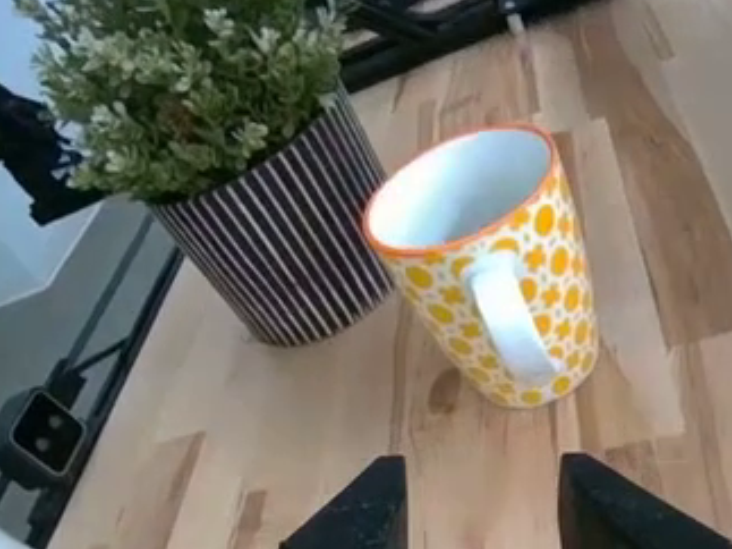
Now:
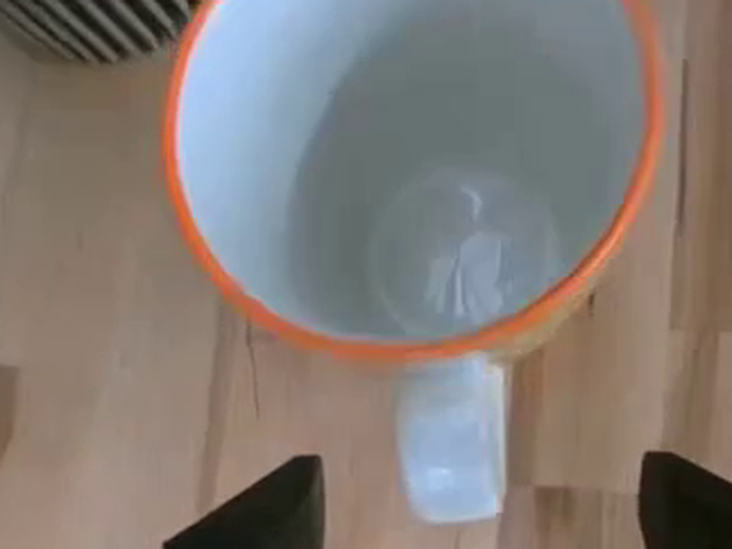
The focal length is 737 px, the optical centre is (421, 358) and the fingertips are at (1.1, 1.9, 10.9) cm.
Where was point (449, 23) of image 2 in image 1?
[491, 194]
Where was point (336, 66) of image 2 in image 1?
[442, 227]
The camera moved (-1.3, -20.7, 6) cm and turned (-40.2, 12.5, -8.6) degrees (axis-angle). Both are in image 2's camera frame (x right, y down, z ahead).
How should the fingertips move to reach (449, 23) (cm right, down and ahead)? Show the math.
In image 1: (491, 194)
Lens distortion: small
Corrected for the turn = (491, 194) rotated by (40.2, -12.5, 8.6) degrees = (410, -599)
Parallax in y = -599 - 23 = -622 px
Pixels from centre = -599 - 358 = -957 px
Depth = (focal length × move down - pixels from centre × move ahead) / parallax = (737 × (-20.7) - (-957) × 6) / (-622) = (-15255.9 - (-5742)) / (-622) = -9513.9 / (-622) = 15.3 cm
Right of the camera = (x - centre x) × depth / focal length = (449 - 421) × 15.3 / 737 = 0.6 cm
Down from the camera = (y - centre y) × depth / focal length = (23 - 358) × 15.3 / 737 = -7.0 cm
Offset = (right, down, depth) - fingertips = (0.6, -7.0, 15.3) - (1.1, 1.9, 10.9) = (-0.5, -8.9, 4.4) cm
Is that point where the fingertips would close? no
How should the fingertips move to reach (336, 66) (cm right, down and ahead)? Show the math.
In image 1: (442, 227)
Lens distortion: small
Corrected for the turn = (442, 227) rotated by (40.2, -12.5, 8.6) degrees = (325, -548)
Parallax in y = -548 - 66 = -614 px
Pixels from centre = -548 - 358 = -906 px
Depth = (focal length × move down - pixels from centre × move ahead) / parallax = (737 × (-20.7) - (-906) × 6) / (-614) = (-15255.9 - (-5436)) / (-614) = -9819.9 / (-614) = 16.0 cm
Right of the camera = (x - centre x) × depth / focal length = (336 - 421) × 16.0 / 737 = -1.8 cm
Down from the camera = (y - centre y) × depth / focal length = (66 - 358) × 16.0 / 737 = -6.3 cm
Offset = (right, down, depth) - fingertips = (-1.8, -6.3, 16.0) - (1.1, 1.9, 10.9) = (-2.9, -8.2, 5.1) cm
Is that point where the fingertips would close? no
